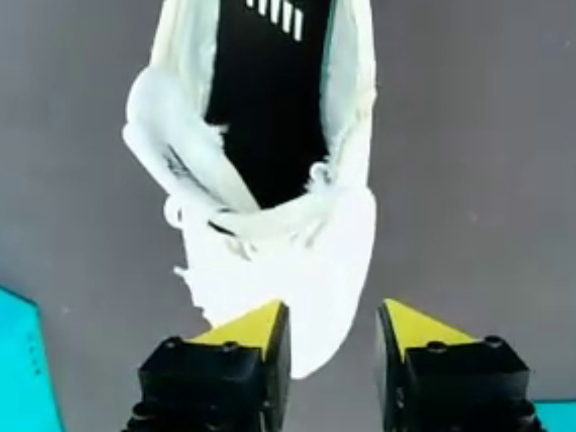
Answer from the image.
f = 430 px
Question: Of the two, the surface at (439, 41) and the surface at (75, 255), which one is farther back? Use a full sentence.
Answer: In terms of distance to the camera, between the surface at (439, 41) and the surface at (75, 255) the larger belongs to the surface at (75, 255).

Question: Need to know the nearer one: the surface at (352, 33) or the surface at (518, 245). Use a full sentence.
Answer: Of the surface at (518, 245) and the surface at (352, 33), the one nearer the lens is the surface at (352, 33).

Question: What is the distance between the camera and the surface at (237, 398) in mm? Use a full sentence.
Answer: The surface at (237, 398) has a depth from the camera of 76 mm.

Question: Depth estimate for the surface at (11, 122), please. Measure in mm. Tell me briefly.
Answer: The depth of the surface at (11, 122) is 271 mm.

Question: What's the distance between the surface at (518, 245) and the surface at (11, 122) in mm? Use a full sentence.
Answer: The vector from the surface at (518, 245) to the surface at (11, 122) has a length of 373 mm.

